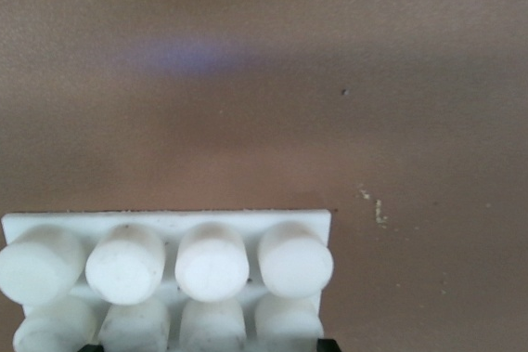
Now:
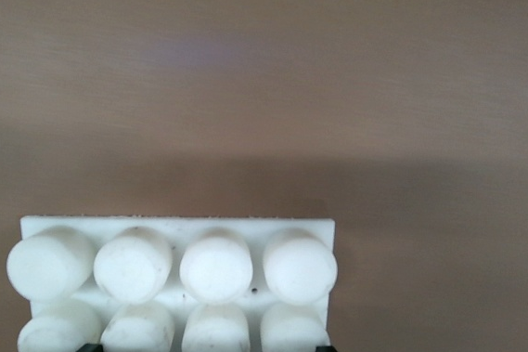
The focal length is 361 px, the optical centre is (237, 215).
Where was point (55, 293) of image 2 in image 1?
moved
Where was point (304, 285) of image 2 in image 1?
moved
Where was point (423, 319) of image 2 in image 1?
out of view
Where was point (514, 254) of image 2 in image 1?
[20, 151]
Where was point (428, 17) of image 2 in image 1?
out of view
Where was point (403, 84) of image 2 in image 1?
out of view
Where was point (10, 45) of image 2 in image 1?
out of view
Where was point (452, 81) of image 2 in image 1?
out of view
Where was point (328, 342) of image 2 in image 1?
on the gripper
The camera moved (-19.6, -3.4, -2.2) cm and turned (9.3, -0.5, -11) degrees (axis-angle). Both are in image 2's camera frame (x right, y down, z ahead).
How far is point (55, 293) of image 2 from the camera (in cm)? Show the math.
Match in image 1: it moved, so can't triangulate
Estimated depth ≈ 13.0 cm
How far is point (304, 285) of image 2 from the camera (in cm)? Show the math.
Match in image 1: it moved, so can't triangulate
Estimated depth ≈ 12.8 cm
